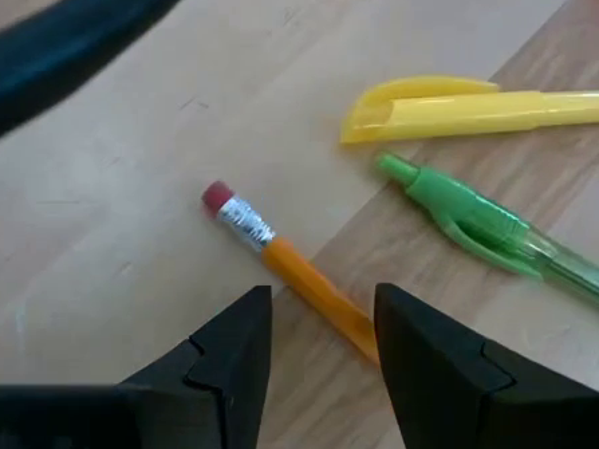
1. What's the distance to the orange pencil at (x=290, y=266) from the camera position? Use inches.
It's about 4.3 inches away.
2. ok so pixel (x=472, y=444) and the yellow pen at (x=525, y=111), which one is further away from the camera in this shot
It would be the yellow pen at (x=525, y=111).
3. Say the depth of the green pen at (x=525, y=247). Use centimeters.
12.5 centimeters, roughly.
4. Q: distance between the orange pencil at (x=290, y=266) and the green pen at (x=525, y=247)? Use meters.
Looks like 0.068 meters.
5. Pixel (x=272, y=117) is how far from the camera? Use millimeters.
The camera is 117 millimeters from pixel (x=272, y=117).
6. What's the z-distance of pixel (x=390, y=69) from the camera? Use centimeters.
Depth: 12.9 centimeters.
